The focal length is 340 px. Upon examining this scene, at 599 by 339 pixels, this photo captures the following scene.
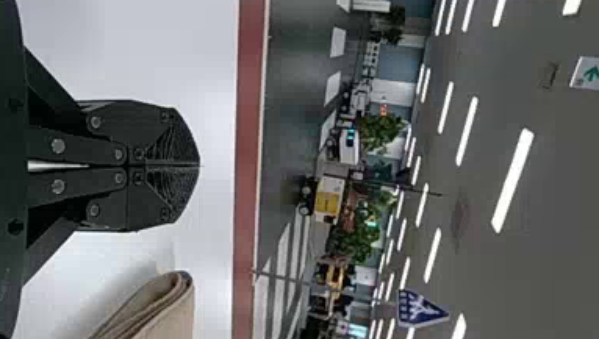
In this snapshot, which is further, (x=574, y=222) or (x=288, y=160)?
(x=288, y=160)

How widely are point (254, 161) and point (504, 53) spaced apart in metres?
4.077

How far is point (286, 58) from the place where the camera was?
145.81 inches

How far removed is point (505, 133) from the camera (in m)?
4.266

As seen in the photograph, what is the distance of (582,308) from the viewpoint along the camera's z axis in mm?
2390

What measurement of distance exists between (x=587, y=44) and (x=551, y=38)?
742mm

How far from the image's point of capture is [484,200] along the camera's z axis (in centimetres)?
464.6

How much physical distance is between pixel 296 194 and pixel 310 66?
1.992 meters

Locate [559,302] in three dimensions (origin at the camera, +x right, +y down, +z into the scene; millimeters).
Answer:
(2099, 1077, 2646)

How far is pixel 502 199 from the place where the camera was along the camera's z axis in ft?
12.989

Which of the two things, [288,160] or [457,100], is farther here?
[457,100]

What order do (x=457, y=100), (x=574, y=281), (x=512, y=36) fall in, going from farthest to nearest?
(x=457, y=100) > (x=512, y=36) > (x=574, y=281)

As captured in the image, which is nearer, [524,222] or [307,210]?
[524,222]

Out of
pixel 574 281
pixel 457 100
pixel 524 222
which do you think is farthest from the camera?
pixel 457 100

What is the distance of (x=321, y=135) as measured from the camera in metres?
6.927

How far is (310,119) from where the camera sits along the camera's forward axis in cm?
556.3

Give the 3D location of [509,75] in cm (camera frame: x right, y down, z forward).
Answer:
(286.5, -128.3, 447.7)

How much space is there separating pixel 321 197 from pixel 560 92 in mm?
3483

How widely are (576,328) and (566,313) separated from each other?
143mm

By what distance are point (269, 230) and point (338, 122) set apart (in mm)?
5379

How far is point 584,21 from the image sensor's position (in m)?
2.899

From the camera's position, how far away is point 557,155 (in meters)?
2.998

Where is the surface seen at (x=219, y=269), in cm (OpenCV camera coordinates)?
(-13.5, 17.0, 58.2)
